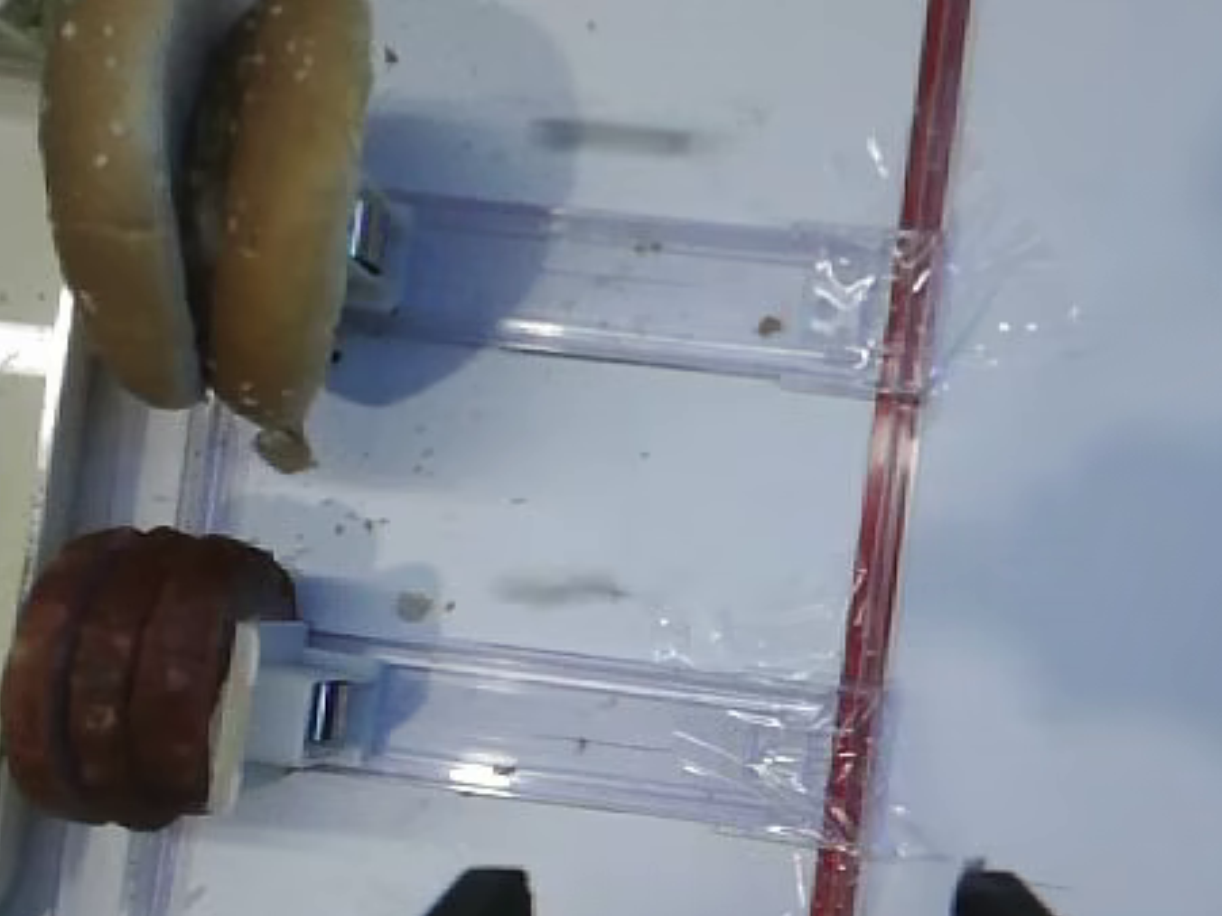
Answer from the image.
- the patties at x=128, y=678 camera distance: 26.7 centimetres.
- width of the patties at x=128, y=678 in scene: 4.7 centimetres.
